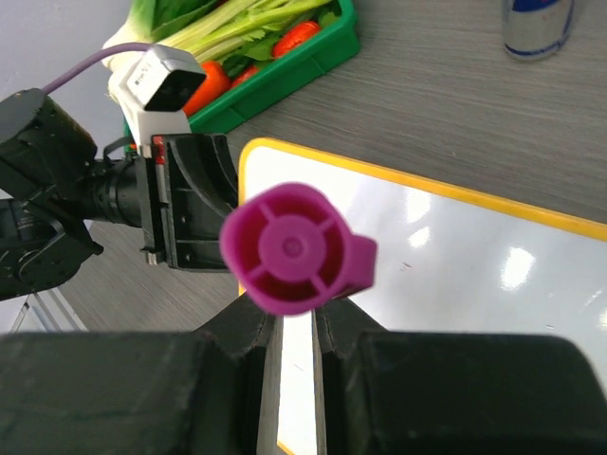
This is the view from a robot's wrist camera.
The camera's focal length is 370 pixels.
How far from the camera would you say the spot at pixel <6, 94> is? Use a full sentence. The spot at pixel <6, 94> has a depth from the camera of 54.0 cm.
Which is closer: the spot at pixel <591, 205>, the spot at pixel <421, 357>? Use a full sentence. Looking at the spot at pixel <591, 205> and the spot at pixel <421, 357>, the camera sits closer to the spot at pixel <421, 357>.
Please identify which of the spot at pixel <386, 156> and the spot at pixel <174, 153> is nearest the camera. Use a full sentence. The spot at pixel <386, 156> and the spot at pixel <174, 153> differ in depth, and the closer of them is the spot at pixel <174, 153>.
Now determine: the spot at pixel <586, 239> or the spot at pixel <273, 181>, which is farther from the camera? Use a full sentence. In terms of distance to the camera, between the spot at pixel <586, 239> and the spot at pixel <273, 181> the larger belongs to the spot at pixel <273, 181>.
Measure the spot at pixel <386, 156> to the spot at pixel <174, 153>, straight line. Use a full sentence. The distance of the spot at pixel <386, 156> from the spot at pixel <174, 153> is about 22.4 cm.
